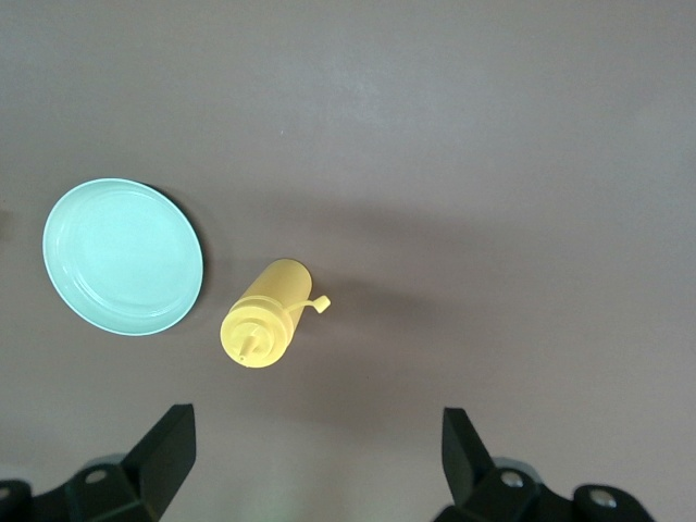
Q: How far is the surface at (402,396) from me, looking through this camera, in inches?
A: 22.6
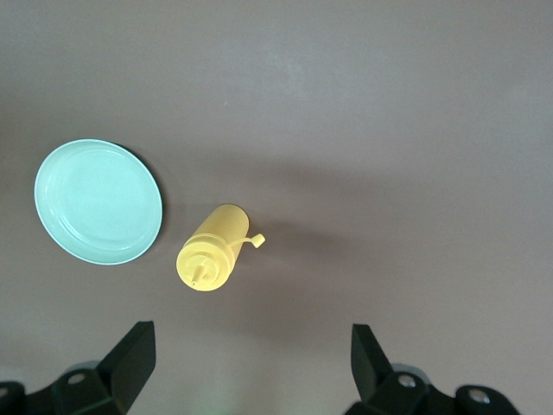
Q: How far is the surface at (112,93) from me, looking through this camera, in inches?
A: 19.2
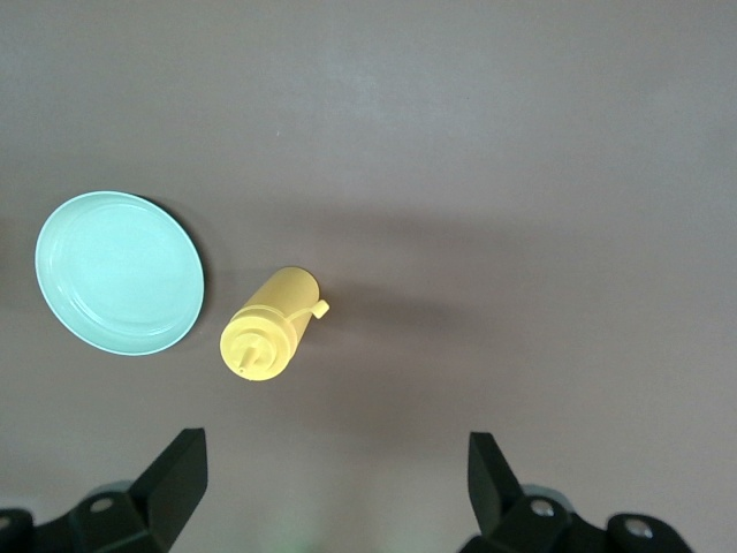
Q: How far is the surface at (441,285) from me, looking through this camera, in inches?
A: 20.8
